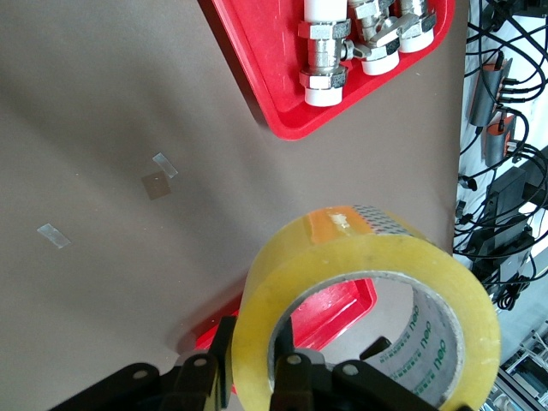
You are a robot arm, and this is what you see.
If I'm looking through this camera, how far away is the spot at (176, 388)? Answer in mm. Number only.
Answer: 100
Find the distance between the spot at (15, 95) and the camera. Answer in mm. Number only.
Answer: 262
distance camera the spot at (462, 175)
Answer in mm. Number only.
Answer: 655
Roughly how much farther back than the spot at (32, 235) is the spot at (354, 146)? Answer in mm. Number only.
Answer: 140
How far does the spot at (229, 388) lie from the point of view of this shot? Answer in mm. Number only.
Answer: 134
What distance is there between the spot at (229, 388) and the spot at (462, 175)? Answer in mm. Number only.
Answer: 665
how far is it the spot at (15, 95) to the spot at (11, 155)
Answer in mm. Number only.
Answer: 53
